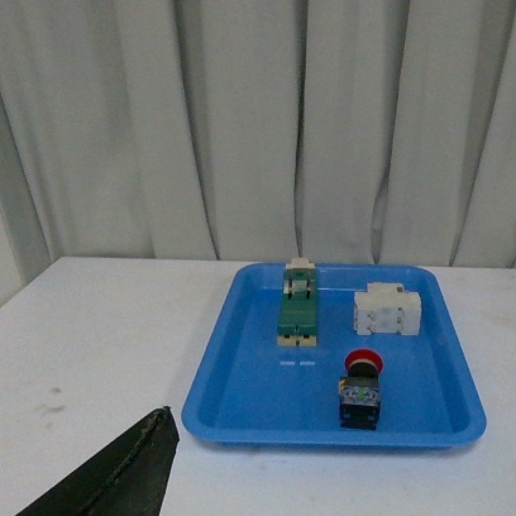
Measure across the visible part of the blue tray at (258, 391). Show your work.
Physical size ≈ 26.1 cm
Edge pixels: (205, 353), (464, 358)
Apparent size = √((464 − 205)² + (358 − 353)²) = 259 px
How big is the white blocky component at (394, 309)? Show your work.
Physical size ≈ 7.5 cm
Edge pixels: (354, 309), (420, 309)
Apparent size = 420 − 354 = 66 px
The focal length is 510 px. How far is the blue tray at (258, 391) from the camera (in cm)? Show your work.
Distance = focal length × physical size / apparent size = 510 × 26.1 / 259 = 51.4 cm
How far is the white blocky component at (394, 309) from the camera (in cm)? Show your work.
Distance = focal length × physical size / apparent size = 510 × 7.5 / 66 = 58.0 cm
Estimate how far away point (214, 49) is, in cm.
58.8
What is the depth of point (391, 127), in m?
0.65
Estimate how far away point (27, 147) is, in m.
0.67
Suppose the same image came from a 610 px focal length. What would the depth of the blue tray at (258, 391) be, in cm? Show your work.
Distance = focal length × physical size / apparent size = 610 × 26.1 / 259 = 61.5 cm
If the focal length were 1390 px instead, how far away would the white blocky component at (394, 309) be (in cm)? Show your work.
Distance = focal length × physical size / apparent size = 1390 × 7.5 / 66 = 158.0 cm
